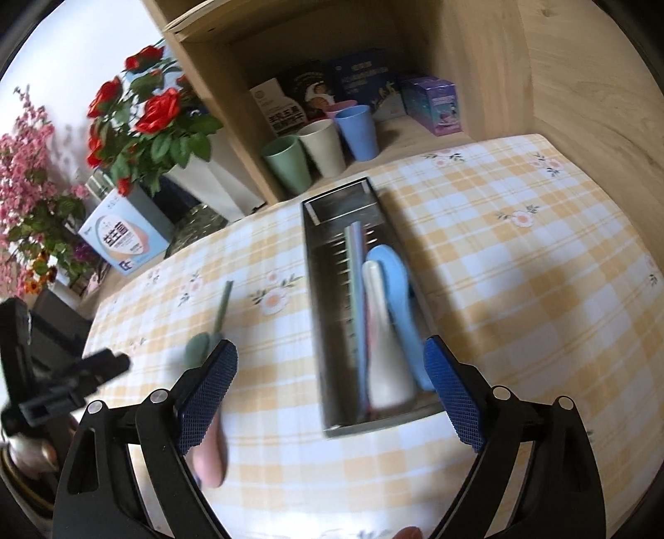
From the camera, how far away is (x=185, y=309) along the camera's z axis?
0.358 m

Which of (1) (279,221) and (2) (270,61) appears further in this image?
(2) (270,61)

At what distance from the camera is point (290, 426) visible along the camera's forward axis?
7.82 inches

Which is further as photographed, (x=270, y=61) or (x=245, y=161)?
(x=270, y=61)

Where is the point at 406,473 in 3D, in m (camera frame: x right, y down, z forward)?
(0.059, 0.147, 0.142)

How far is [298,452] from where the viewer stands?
0.181 metres

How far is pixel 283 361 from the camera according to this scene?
244 millimetres

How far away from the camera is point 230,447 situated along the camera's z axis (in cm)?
20.0

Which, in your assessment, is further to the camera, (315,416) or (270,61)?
(270,61)

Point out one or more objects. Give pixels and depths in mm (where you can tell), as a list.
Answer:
- metal tray (332,332): 229 mm
- white pot (220,178): 406 mm
- wooden shelf (477,74)

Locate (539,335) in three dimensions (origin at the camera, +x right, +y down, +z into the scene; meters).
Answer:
(0.183, 0.052, 0.160)

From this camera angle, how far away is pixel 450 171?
32.9cm

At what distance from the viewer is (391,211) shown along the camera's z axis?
1.049 ft

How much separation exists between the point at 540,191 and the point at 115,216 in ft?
2.891

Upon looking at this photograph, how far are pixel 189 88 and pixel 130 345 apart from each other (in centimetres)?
47.3

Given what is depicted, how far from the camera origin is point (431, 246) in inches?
10.35

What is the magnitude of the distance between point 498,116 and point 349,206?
0.332 meters

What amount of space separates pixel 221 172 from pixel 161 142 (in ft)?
0.422
